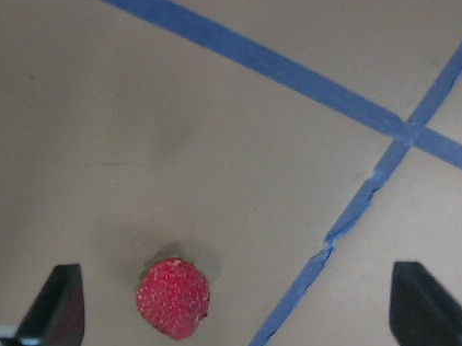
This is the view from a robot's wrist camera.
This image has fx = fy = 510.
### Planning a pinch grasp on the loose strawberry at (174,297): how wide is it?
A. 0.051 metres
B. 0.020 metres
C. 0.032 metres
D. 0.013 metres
C

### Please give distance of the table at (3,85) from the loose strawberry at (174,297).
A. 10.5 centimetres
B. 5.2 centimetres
A

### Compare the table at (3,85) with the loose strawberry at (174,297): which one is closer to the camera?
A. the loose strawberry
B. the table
B

